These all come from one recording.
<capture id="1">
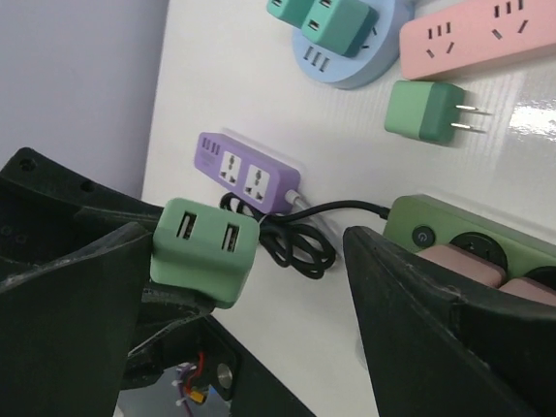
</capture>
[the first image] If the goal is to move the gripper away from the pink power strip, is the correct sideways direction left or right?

Left.

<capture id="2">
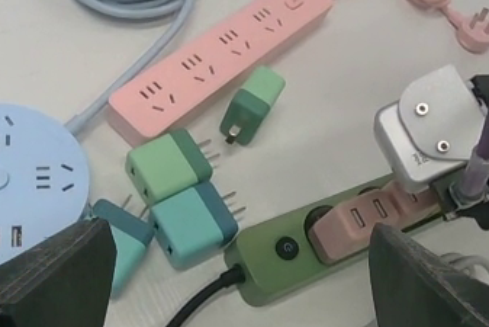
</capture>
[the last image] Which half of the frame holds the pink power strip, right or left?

Left.

